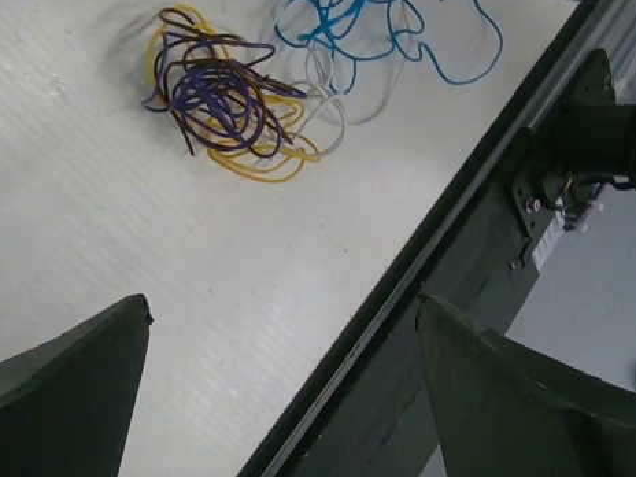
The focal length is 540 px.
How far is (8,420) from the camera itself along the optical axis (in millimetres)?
74

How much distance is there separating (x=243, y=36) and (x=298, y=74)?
0.134 feet

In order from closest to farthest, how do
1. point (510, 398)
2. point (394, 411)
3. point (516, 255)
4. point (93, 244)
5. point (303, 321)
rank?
point (510, 398) < point (93, 244) < point (303, 321) < point (394, 411) < point (516, 255)

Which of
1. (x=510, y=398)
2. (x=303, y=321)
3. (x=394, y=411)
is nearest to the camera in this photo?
(x=510, y=398)

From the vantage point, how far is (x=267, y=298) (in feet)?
1.050

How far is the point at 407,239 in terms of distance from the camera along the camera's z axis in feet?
1.301

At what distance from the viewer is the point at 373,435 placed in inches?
15.70

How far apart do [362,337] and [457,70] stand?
0.684 feet

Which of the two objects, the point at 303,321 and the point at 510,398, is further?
the point at 303,321

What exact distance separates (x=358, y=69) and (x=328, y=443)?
0.819 ft

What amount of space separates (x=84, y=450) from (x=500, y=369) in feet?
0.261

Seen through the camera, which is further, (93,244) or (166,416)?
(166,416)

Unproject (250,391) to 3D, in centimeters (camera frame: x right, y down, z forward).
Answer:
(-4.1, 9.2, 32.1)

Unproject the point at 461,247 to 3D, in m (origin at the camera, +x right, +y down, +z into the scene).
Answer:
(0.114, 0.007, 0.438)

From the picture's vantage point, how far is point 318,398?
363 mm

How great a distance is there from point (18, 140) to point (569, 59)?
477mm

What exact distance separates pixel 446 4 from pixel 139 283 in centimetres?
28.6

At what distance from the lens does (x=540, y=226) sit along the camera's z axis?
510 mm

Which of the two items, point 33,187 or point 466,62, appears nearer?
point 33,187

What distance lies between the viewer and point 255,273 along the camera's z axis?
311 millimetres

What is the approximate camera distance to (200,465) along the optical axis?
30.6cm

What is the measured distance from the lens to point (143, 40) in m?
0.248

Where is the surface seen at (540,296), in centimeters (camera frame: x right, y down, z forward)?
(21.8, 5.7, 53.9)
